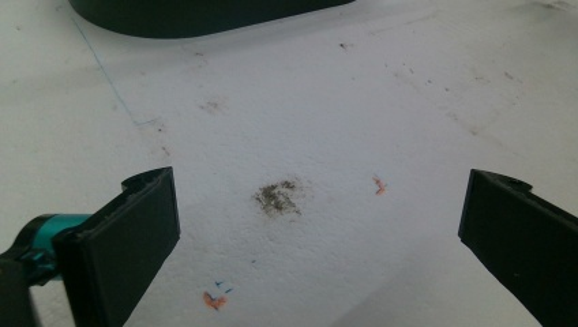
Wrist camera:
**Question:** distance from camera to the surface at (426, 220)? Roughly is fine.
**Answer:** around 15cm

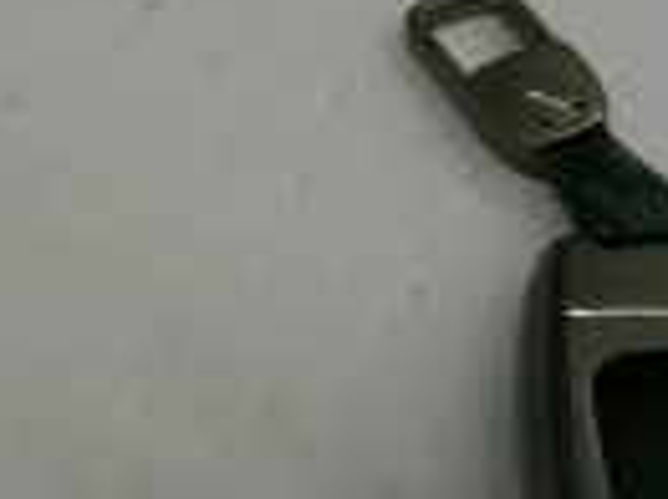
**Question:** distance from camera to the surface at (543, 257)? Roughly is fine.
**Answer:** around 15cm

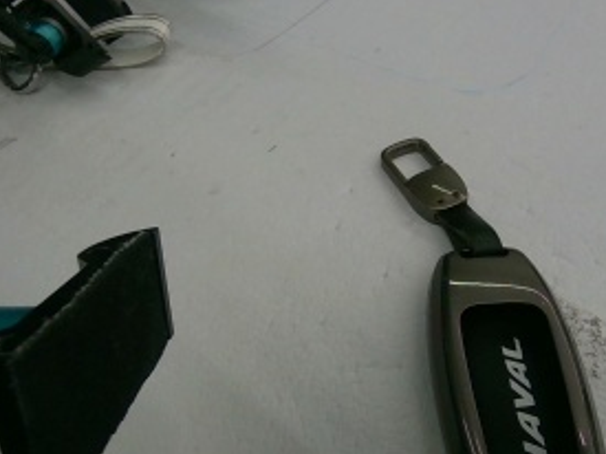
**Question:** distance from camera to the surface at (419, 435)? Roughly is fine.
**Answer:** around 13cm

